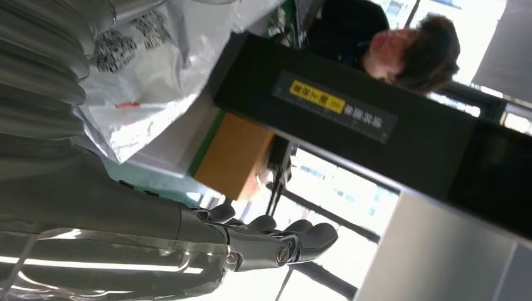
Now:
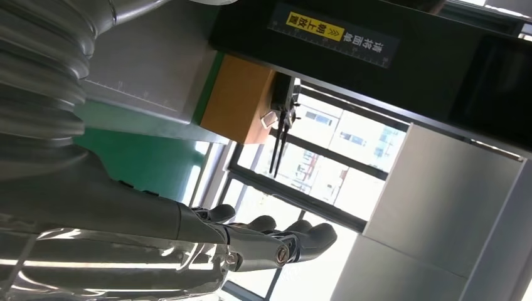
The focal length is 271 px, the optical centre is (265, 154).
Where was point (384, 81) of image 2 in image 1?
[382, 155]
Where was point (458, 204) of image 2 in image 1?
[452, 276]
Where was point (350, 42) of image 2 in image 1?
[350, 116]
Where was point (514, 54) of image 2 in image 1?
[507, 143]
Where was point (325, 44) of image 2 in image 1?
[326, 115]
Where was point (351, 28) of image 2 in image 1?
[352, 101]
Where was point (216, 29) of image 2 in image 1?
[222, 89]
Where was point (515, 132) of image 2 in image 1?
[514, 219]
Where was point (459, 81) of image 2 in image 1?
[456, 163]
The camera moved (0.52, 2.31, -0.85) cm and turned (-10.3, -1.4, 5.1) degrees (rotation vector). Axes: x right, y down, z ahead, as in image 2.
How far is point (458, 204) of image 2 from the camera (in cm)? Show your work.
Same point in image 1: (452, 276)
Lens distortion: small
With the camera's turn undone = (452, 276) rotated by (10.3, 1.4, -5.1) degrees = (459, 207)
Shift in y = 207 - 204 = 3 px, too small to triangulate
Depth by eye ≈ 245.2 cm
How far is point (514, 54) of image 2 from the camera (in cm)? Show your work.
Same point in image 1: (507, 143)
Lens distortion: small
With the camera's turn undone = (507, 143) rotated by (10.3, 1.4, -5.1) degrees = (523, 69)
Shift in y = 69 - 54 = 15 px
Pixels from centre = 69 - 154 = -85 px
Depth = (focal length × move down - pixels from centre × move ahead) / shift = (271 × 2.31 - (-85) × (-0.85)) / 15 = (626.01 - 72.25) / 15 = 553.76 / 15 = 36.9 cm
